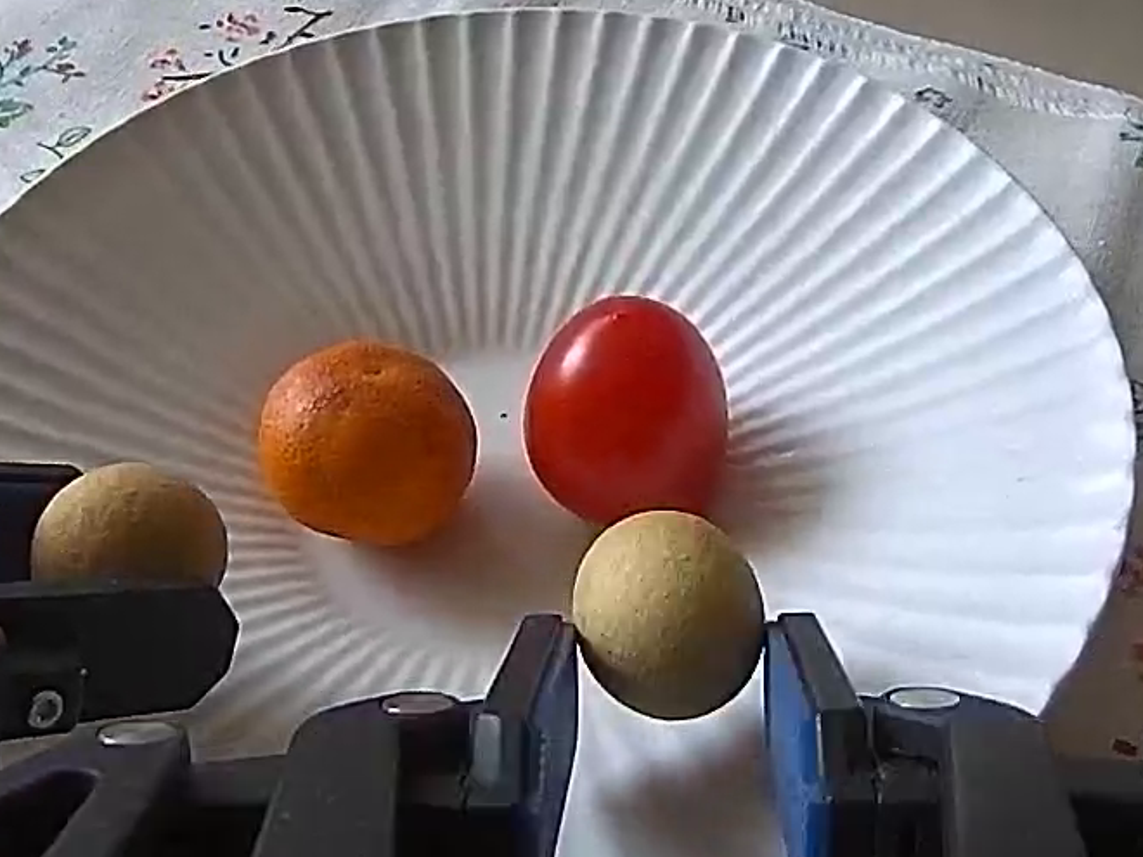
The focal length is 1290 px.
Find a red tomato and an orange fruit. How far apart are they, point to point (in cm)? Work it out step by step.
Red tomato: pixel (624, 407), depth ≈ 20.1 cm
Orange fruit: pixel (364, 438), depth ≈ 19.9 cm
Difference across the image ≈ 4.1 cm
Depth difference = 20.1 - 19.9 = 0.2 cm
Straight-line distance = √(difference across the image² + depth difference²) = √(4.1² + 0.2²) = 4.1 cm
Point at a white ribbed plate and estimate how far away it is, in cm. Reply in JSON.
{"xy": [451, 180], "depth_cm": 26.1}
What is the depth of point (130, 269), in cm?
23.6
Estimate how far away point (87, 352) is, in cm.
22.2
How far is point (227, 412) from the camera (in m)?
0.228
